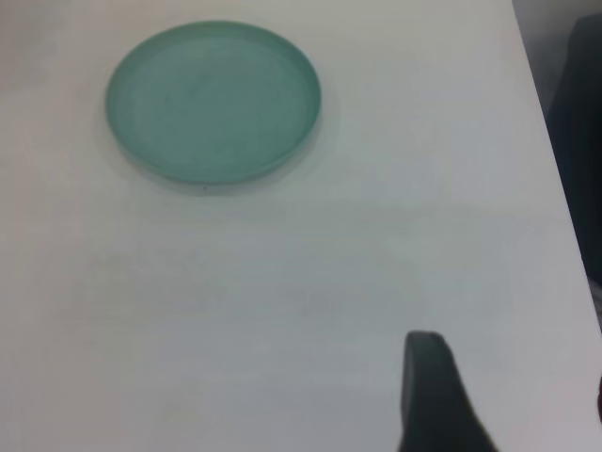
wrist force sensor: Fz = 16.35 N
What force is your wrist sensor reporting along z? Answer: The wrist sensor reports 16.35 N along z.
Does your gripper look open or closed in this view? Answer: It looks open
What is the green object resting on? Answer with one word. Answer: Table
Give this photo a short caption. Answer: Round object on a pale surface
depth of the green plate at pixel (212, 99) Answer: About 55.8 centimeters.
